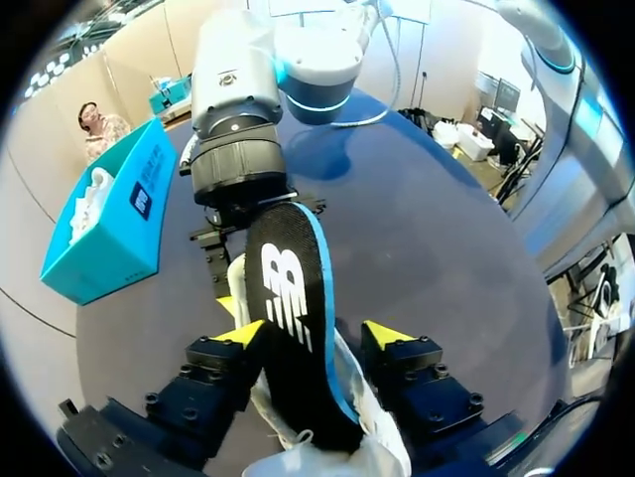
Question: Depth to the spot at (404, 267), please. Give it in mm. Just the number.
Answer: 257

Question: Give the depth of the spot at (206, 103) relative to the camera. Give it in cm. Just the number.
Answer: 13.5

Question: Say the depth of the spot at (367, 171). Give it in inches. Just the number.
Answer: 14.1

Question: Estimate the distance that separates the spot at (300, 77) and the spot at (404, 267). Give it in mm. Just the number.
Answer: 269

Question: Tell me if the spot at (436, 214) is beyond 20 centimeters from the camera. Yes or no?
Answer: Yes.

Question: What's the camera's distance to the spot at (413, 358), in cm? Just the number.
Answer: 6.6

